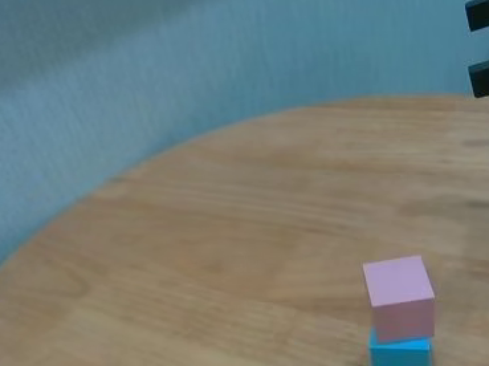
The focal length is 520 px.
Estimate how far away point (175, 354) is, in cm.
32.9
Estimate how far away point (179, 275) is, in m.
0.388
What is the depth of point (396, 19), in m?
0.805
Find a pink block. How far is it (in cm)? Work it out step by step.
Location: (400, 292)
Endpoints: (395, 259), (407, 339)
Apparent span = sqrt((407 - 395)**2 + (339 - 259)**2) = 81 px
Actual span ~ 4.0 cm
Depth = focal length * actual span / apparent span = 520 * 4.0 / 81 = 25.7 cm
